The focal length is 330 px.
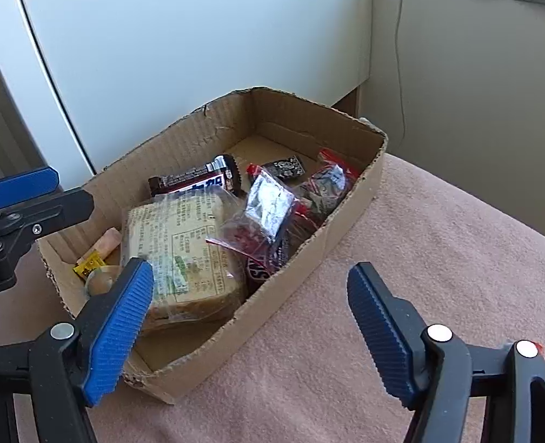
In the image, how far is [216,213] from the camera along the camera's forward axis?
0.773 ft

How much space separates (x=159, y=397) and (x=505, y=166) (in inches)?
27.98

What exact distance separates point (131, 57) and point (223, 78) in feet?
0.449

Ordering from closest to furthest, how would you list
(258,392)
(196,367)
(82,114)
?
(196,367) → (258,392) → (82,114)

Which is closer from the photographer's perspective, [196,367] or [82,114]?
[196,367]

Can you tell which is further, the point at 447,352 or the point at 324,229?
the point at 324,229

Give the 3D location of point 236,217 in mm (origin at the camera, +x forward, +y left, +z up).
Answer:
(212, 23, 2)

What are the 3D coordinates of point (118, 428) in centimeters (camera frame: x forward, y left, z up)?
(17.5, 9.8, -14.3)

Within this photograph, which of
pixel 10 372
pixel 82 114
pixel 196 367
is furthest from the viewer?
pixel 82 114

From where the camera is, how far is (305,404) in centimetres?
18.9

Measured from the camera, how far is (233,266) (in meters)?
0.212

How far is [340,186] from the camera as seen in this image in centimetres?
26.3

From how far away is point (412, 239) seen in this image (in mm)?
261

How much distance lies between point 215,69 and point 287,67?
0.482 feet

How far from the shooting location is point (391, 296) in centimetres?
9.7

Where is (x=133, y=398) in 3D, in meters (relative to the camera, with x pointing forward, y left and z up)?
(0.189, 0.090, -0.123)

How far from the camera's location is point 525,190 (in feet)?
1.823

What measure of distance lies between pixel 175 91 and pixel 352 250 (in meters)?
0.258

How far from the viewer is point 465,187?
2.183ft

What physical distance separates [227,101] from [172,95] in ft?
0.247

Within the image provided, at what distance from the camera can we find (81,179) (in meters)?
0.303

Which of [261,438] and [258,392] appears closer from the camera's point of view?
[261,438]

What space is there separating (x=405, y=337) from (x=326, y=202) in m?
0.185
